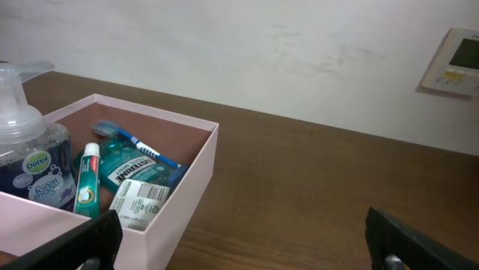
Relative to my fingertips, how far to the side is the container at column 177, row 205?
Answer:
Roughly 5.9 cm left for the container.
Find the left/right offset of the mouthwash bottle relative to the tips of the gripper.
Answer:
Best guess: 13.4 cm left.
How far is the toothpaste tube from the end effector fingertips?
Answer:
That's about 25.5 cm.
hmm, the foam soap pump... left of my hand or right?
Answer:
Left, that's it.
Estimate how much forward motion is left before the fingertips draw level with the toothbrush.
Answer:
Roughly 25.0 cm.
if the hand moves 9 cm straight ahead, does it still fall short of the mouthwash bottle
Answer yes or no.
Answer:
Yes.
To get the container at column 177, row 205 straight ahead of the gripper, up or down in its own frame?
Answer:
It's down.
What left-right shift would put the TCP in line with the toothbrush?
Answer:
Maybe 14.9 cm left.
